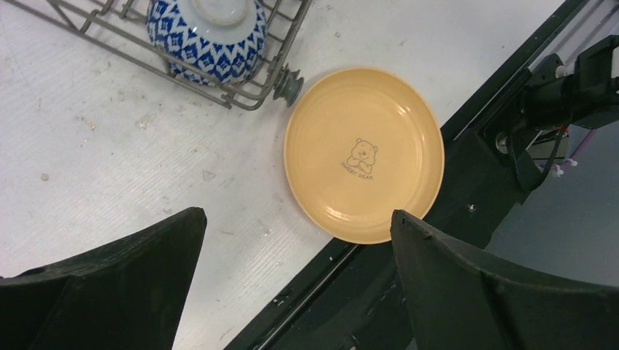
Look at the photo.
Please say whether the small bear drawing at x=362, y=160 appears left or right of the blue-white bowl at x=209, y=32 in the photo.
right
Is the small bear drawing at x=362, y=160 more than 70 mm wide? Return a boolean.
False
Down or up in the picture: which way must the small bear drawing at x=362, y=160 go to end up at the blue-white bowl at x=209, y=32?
up
